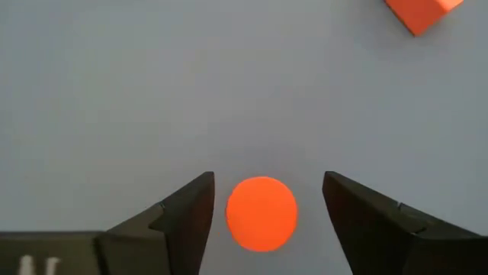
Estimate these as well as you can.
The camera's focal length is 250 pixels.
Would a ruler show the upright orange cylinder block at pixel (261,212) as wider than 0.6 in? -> yes
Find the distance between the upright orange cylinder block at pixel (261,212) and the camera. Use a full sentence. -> The upright orange cylinder block at pixel (261,212) has a depth from the camera of 9.4 cm.
